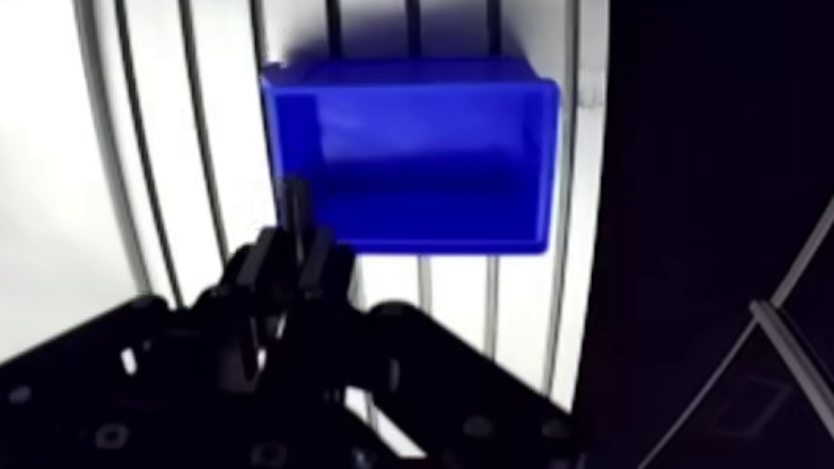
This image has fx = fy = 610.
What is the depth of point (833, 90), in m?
1.26
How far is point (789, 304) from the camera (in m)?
1.47
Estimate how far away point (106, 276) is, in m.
0.44
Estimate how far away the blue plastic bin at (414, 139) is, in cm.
36.9
